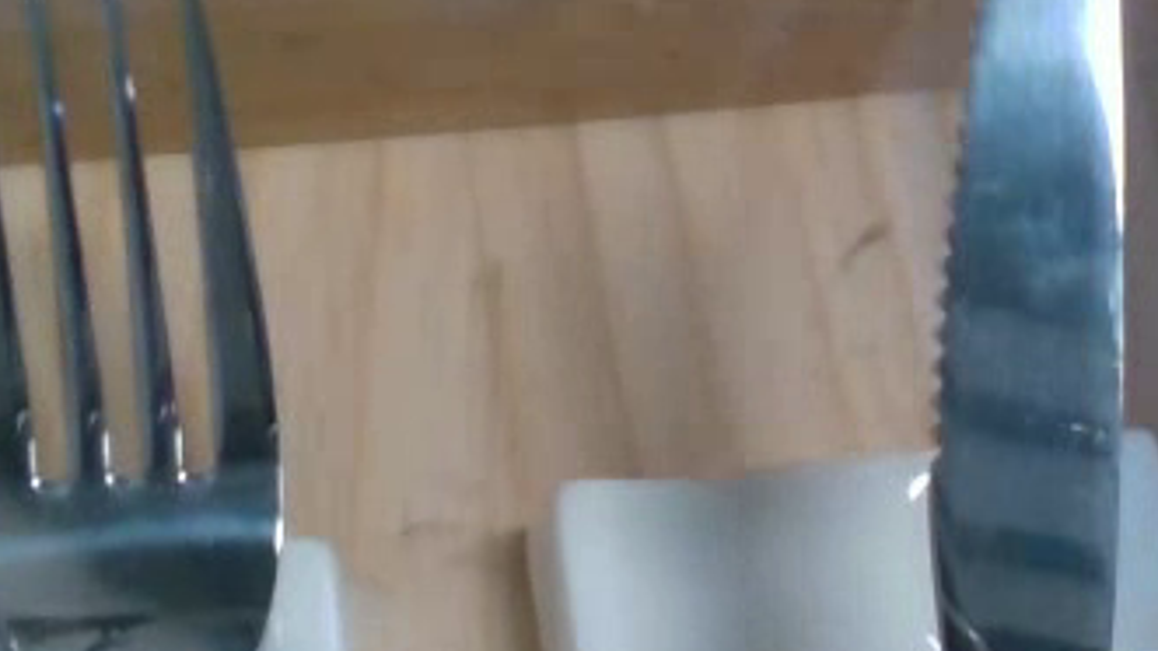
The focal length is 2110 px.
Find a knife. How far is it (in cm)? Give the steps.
Position in the image: (1033, 264)
Edges: (937, 405), (1119, 411)
Apparent span = sqrt((1119 - 937)^2 + (411 - 405)^2) = 182 px
True span ≈ 1.4 cm
Depth = focal length * true span / apparent span = 2110 * 1.4 / 182 = 16.2 cm
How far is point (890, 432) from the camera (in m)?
0.270
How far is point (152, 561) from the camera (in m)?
0.223
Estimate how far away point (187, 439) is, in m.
0.235
